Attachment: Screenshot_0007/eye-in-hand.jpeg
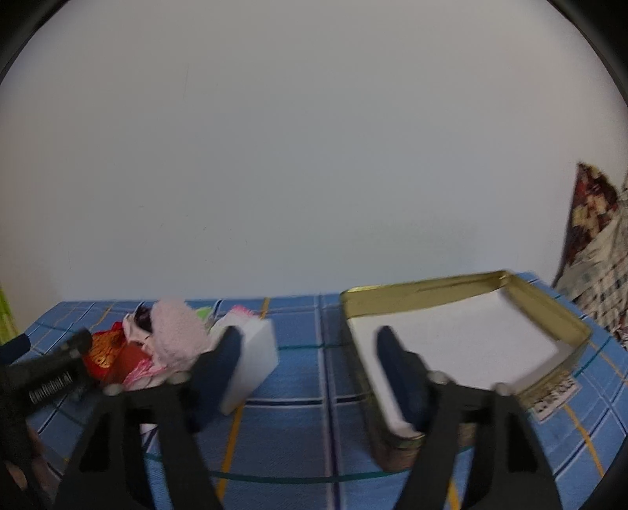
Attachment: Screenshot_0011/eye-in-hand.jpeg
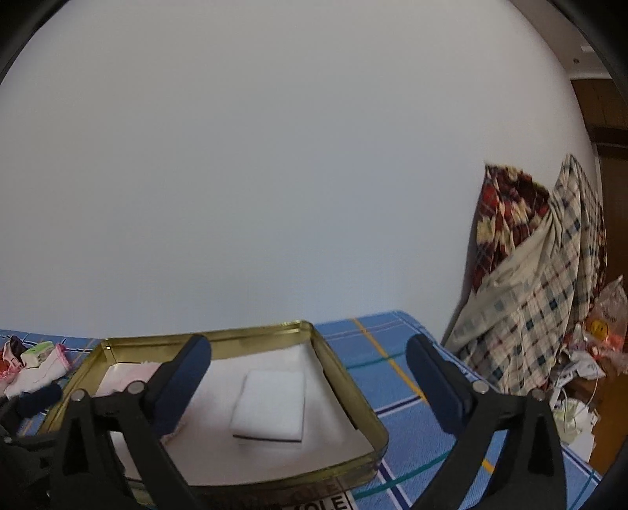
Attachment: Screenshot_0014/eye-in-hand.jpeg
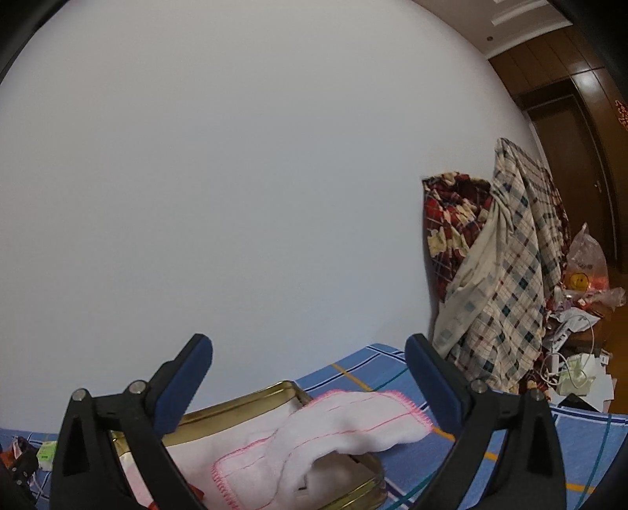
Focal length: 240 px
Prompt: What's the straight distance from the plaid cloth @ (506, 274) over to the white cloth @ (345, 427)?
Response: 18.9 inches

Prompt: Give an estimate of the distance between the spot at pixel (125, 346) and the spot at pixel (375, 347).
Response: 16.0 inches

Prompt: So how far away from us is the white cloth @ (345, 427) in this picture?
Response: 5.9 inches

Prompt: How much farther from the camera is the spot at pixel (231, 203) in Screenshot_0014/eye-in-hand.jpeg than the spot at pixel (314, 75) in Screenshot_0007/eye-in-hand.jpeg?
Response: 3.9 inches

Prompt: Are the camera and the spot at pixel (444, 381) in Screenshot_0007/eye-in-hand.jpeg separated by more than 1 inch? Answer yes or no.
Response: Yes

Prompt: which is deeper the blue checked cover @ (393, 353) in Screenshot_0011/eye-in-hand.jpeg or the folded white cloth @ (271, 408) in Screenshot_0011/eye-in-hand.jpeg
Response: The blue checked cover

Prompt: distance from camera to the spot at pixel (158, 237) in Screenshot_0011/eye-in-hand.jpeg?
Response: 10.8 inches

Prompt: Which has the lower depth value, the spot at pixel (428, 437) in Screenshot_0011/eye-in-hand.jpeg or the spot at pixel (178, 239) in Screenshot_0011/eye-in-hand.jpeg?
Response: The spot at pixel (428, 437) in Screenshot_0011/eye-in-hand.jpeg

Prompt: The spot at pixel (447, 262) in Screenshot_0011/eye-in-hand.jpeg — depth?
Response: 16.2 inches

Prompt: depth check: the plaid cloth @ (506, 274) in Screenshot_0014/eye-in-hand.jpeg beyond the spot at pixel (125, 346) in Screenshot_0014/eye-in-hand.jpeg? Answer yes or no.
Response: Yes

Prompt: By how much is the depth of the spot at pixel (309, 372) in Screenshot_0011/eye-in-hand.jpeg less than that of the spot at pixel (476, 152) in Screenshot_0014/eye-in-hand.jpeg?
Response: 15.7 inches

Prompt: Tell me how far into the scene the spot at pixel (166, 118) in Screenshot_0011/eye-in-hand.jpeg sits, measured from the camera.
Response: 9.1 inches

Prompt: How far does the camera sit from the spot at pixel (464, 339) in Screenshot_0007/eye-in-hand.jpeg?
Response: 8.2 inches

